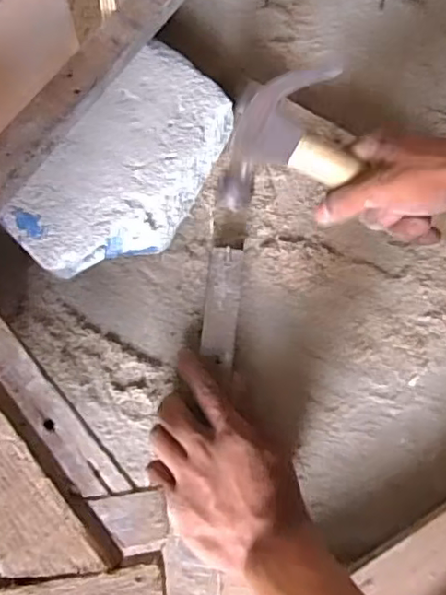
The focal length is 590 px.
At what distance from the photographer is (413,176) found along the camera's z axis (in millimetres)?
402

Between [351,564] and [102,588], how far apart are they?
0.953ft

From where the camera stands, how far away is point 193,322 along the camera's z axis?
50.9 centimetres

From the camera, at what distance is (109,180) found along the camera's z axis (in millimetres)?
446

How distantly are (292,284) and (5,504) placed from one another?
33.3 cm

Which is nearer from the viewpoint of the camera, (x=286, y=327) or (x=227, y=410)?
(x=227, y=410)

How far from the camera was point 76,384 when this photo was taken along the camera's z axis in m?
0.493

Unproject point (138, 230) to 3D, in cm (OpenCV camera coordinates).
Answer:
(-6.6, -5.5, 45.4)

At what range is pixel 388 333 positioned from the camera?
0.522m

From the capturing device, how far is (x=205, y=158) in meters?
0.499

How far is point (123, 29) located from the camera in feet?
1.439

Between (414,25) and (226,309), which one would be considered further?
(414,25)

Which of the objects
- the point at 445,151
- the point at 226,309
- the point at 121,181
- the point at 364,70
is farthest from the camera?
the point at 364,70

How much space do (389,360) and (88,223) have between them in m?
0.273

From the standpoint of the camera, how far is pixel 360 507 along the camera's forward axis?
0.503m

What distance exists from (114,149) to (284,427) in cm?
25.9

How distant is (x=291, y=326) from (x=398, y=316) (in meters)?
0.093

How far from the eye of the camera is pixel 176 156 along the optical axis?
45.5 centimetres

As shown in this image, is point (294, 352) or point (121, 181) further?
point (294, 352)

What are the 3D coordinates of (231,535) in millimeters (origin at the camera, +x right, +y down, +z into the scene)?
(4, 155, 442)

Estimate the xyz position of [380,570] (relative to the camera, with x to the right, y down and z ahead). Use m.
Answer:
(0.108, 0.184, 0.467)

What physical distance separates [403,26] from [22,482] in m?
0.542

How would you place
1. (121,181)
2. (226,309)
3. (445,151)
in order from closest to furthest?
(445,151) → (121,181) → (226,309)
